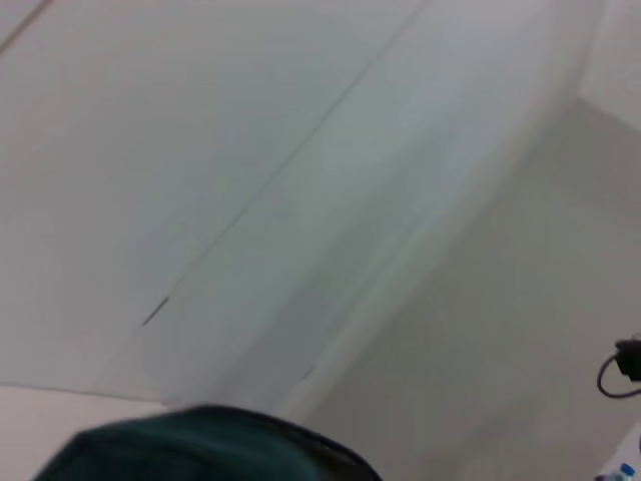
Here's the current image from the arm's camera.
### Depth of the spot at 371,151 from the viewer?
Approximately 35.0 inches.

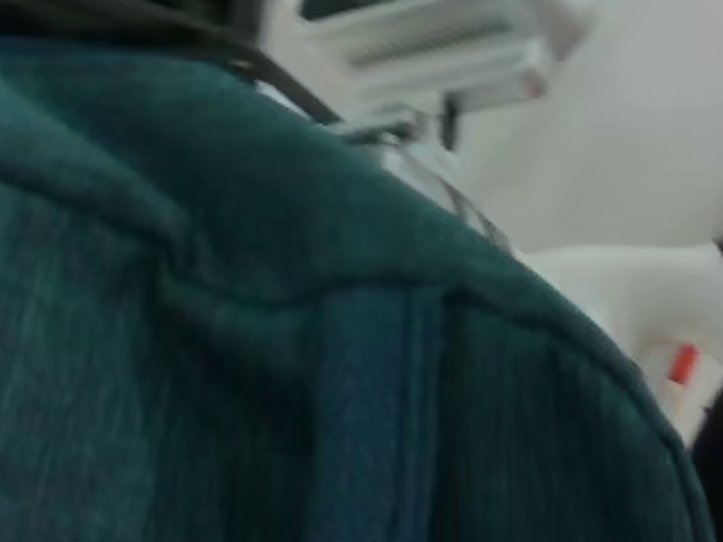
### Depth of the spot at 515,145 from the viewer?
Approximately 63.5 inches.

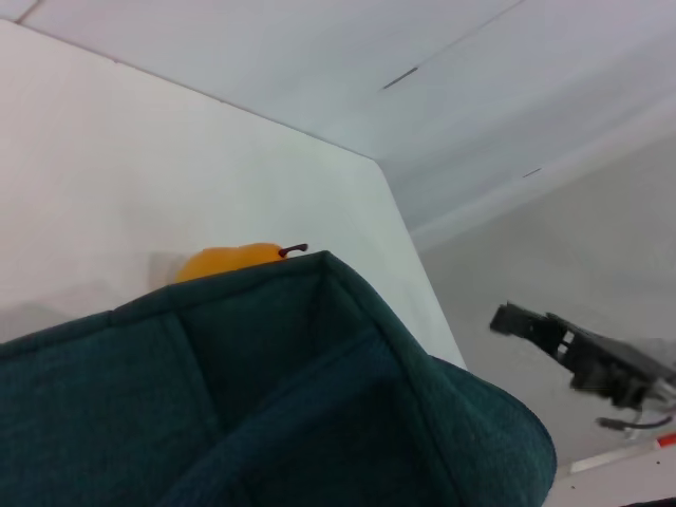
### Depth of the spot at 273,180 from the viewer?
Approximately 25.1 inches.

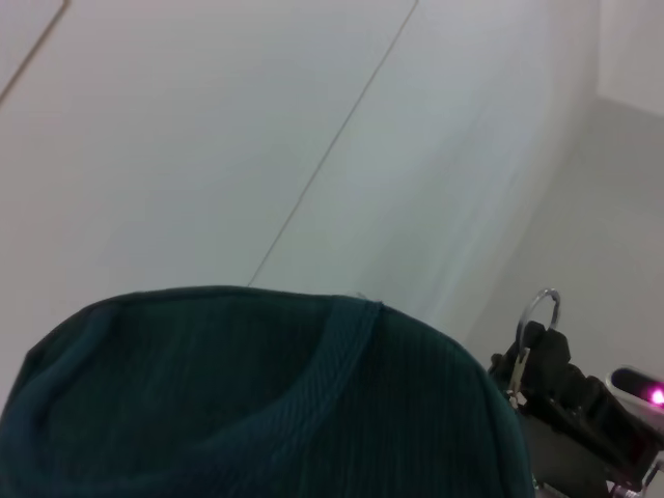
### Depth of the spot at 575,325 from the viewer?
Approximately 62.6 inches.

